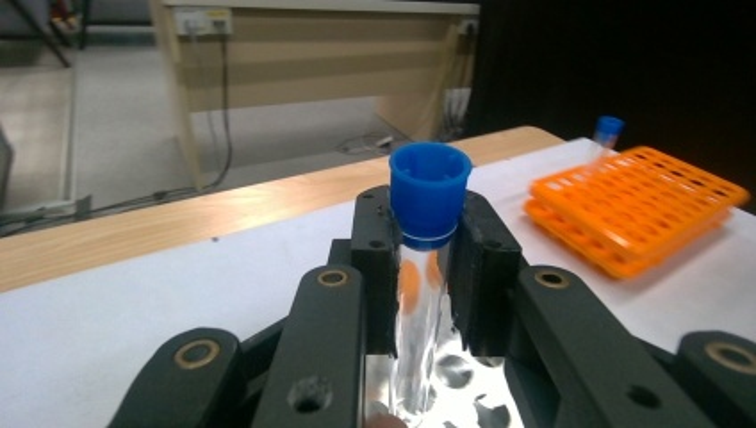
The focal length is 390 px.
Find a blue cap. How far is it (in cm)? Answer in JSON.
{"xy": [432, 166], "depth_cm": 9.9}
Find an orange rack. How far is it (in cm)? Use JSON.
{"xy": [626, 209], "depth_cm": 37.4}
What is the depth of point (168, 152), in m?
1.83
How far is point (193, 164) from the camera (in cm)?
155.6
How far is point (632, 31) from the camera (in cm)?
106.8
